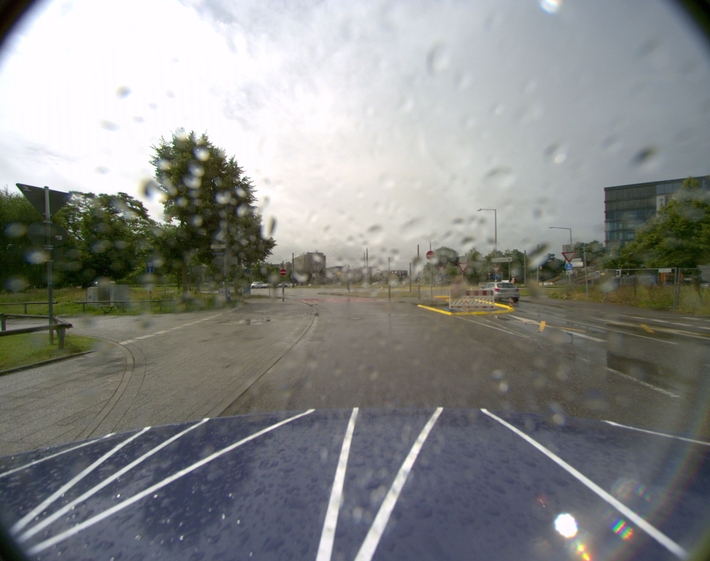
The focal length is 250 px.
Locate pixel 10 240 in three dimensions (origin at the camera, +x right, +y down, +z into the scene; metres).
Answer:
(-31.70, -3.87, 22.88)

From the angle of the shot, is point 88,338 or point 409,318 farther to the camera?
point 409,318

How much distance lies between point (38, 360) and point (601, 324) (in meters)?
15.8

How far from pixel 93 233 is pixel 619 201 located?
116060 millimetres

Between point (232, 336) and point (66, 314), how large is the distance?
14.0m

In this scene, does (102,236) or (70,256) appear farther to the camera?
(102,236)

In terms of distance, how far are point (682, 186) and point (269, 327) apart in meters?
55.0

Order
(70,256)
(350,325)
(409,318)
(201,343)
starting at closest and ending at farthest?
(201,343)
(350,325)
(409,318)
(70,256)

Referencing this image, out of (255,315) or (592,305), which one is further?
(592,305)

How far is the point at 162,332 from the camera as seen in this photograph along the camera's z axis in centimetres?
842

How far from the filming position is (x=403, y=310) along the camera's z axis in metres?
13.8

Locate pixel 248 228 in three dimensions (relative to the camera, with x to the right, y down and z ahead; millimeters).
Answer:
(-11734, -5950, 27101)

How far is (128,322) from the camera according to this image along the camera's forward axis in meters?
11.0

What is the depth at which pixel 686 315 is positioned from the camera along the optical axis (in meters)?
10.5

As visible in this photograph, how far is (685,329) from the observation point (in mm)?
8344

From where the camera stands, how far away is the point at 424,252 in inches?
585

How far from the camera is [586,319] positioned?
33.5ft

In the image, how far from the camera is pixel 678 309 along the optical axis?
10.9 m

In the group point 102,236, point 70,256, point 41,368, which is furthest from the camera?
point 102,236

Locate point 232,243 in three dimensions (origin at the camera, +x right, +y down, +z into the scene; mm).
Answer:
(-12700, -4022, 25583)

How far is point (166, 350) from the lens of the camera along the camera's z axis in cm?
614

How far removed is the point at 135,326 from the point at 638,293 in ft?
79.4

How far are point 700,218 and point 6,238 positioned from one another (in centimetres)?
7320
